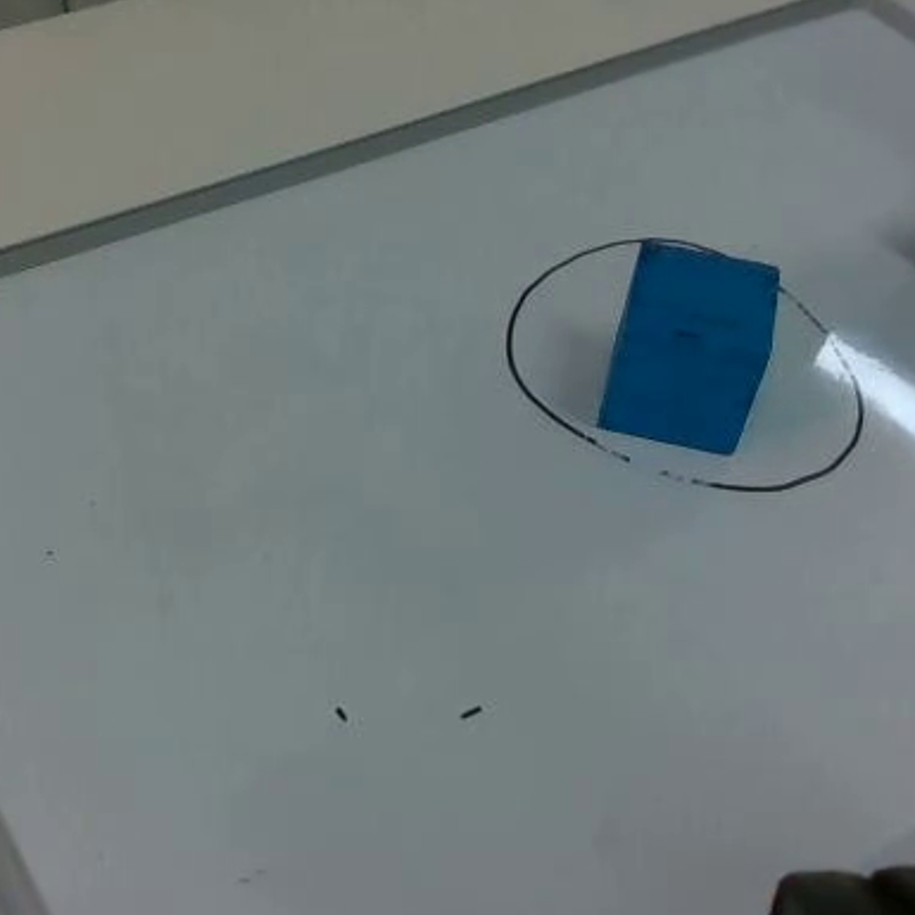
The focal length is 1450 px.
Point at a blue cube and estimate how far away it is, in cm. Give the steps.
Position in the image: (697, 322)
Opposite edges: (671, 443), (714, 253)
Size in pixels = √((714 − 671)² + (443 − 253)²) = 195 px
True size ≈ 6.8 cm
Distance from the camera = focal length × true size / size in pixels = 1450 × 6.8 / 195 = 50.6 cm
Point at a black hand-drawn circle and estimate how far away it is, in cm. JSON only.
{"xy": [861, 409], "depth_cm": 55.0}
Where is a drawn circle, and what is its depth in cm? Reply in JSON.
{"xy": [676, 464], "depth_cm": 52.7}
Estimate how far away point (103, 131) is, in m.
0.654
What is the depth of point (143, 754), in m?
0.441
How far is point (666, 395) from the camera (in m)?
0.512
